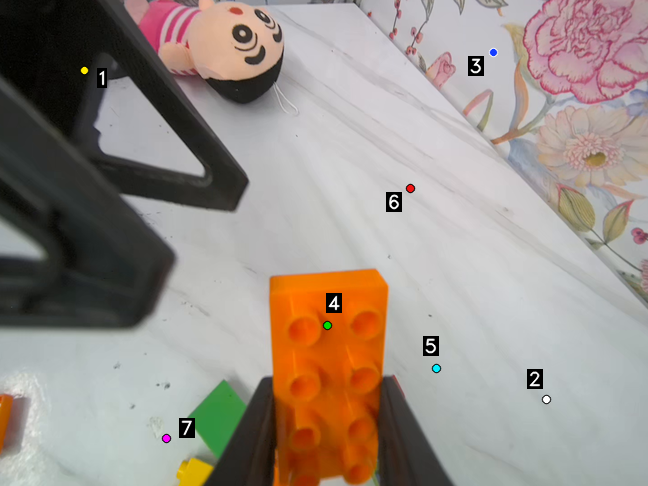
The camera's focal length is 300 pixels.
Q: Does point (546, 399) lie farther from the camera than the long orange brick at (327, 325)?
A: Yes.
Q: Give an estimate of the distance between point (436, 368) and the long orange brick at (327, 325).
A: Measured in 3D, the distance from point (436, 368) to the long orange brick at (327, 325) is 24.5 cm.
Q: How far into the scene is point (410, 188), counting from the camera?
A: The distance from the camera to point (410, 188) is 38.8 cm.
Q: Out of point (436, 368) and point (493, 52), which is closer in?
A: Between point (493, 52) and point (436, 368), the nearer to the camera turns out to be point (436, 368).
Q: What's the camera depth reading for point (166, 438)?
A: The scene depth at point (166, 438) is 21.6 cm.
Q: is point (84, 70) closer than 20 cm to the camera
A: Yes.
